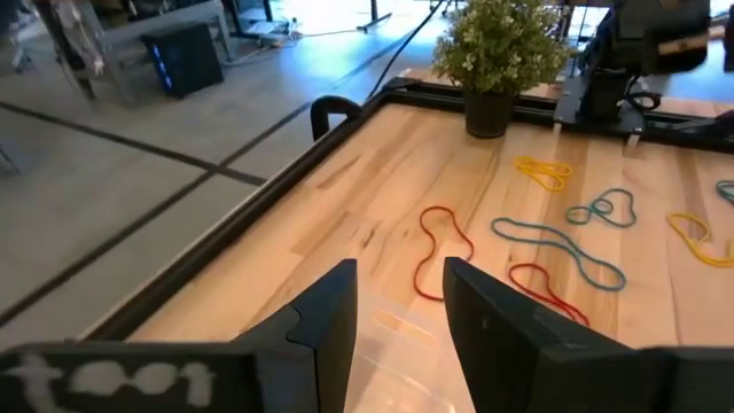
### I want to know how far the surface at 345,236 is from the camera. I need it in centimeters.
44.2 cm

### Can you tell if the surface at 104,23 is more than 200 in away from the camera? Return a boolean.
false

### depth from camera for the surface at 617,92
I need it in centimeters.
54.8 cm

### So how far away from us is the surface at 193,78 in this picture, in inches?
131.3 in

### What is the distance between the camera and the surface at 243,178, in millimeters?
2193 mm

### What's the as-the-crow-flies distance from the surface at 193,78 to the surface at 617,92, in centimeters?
355.8 cm

